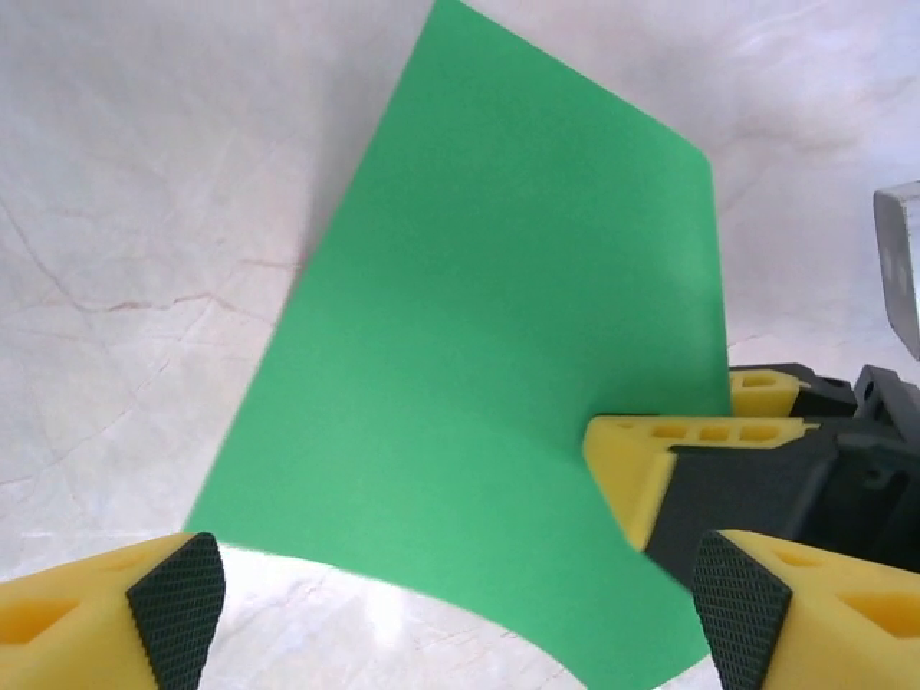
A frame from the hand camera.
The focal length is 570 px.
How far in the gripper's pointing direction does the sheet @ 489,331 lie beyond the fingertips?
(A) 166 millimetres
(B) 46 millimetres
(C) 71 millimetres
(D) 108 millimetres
D
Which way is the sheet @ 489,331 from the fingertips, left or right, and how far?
right by 12 millimetres
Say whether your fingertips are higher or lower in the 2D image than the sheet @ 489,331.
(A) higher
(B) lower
B
